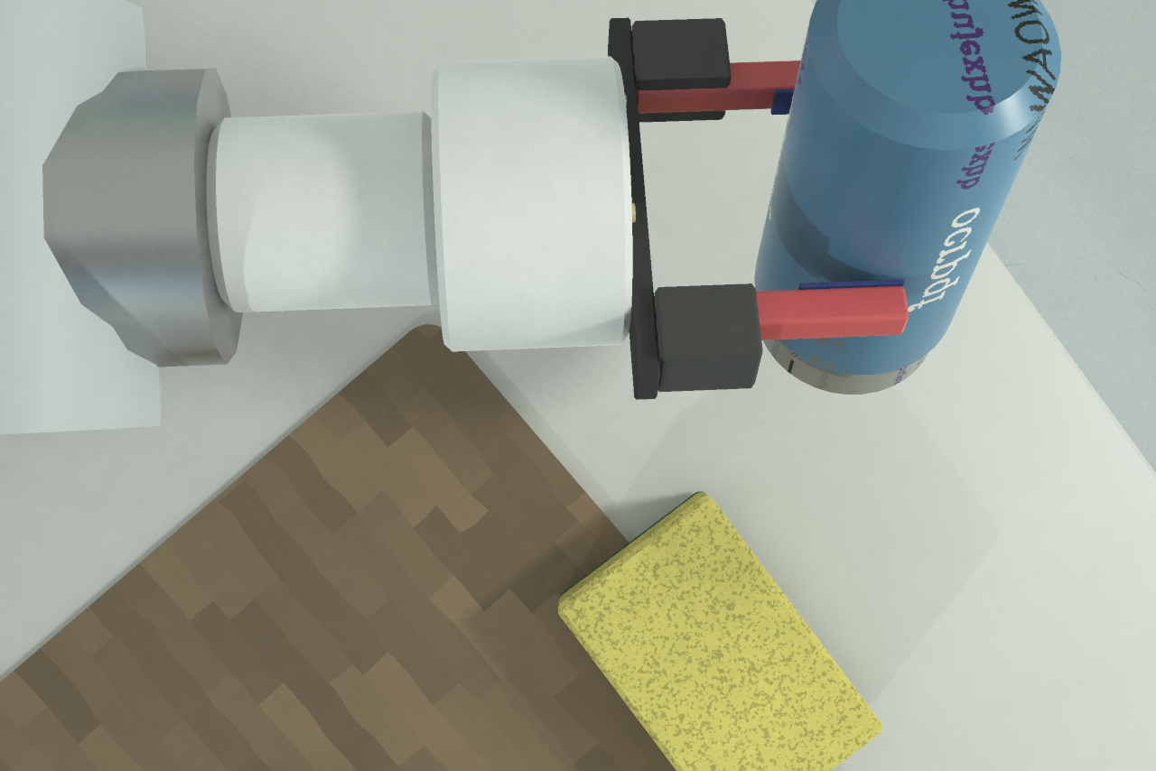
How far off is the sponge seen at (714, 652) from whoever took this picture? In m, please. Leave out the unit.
0.593
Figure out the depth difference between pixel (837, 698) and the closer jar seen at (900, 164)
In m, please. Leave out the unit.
0.186
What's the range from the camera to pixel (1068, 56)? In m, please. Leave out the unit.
1.302
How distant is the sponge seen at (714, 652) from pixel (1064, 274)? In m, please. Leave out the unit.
0.797
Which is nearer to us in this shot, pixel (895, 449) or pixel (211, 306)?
pixel (211, 306)
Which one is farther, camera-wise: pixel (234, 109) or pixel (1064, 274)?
pixel (1064, 274)
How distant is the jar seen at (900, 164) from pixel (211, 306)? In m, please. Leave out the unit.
0.176
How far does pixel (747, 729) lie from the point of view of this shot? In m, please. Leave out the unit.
0.593
